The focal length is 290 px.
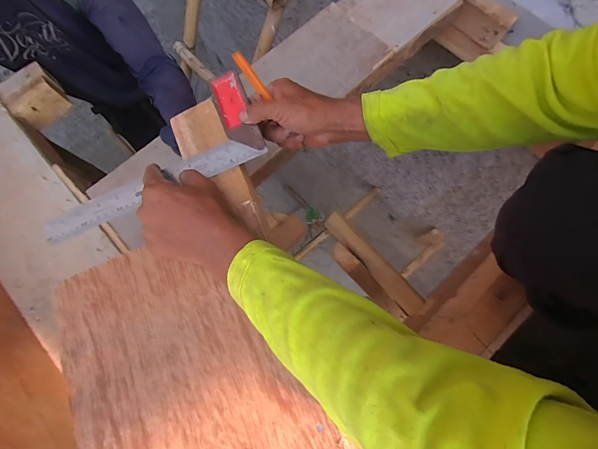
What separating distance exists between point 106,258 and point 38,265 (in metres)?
0.15

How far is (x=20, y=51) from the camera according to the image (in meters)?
0.66

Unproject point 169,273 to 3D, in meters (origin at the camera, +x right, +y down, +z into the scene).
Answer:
(-0.146, 0.055, 0.327)

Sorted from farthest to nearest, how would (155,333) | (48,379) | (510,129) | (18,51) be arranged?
(18,51), (48,379), (155,333), (510,129)

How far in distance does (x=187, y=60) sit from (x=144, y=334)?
148.3cm

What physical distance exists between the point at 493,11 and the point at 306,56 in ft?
1.62

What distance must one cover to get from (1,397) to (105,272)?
29.2cm

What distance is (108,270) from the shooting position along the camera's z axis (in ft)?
1.11

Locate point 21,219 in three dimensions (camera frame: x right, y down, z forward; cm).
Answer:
(-57.4, -1.0, 60.0)

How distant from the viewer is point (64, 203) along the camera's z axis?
59.7cm

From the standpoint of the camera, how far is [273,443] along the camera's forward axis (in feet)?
0.91

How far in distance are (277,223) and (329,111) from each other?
337 millimetres

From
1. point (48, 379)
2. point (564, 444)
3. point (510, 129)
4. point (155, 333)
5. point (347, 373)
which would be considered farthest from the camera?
point (48, 379)

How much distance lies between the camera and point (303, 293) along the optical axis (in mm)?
223

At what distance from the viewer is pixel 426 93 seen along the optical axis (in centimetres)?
30.1

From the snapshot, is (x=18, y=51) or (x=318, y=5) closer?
(x=18, y=51)

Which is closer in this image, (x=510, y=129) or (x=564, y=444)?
(x=564, y=444)

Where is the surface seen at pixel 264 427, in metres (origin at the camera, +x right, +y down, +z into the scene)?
(-0.033, 0.198, 0.283)

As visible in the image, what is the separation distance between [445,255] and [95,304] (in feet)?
6.77

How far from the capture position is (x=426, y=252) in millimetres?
1801

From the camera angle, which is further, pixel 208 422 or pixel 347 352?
pixel 208 422

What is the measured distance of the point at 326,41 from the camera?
2.194 ft

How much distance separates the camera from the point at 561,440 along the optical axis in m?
0.12
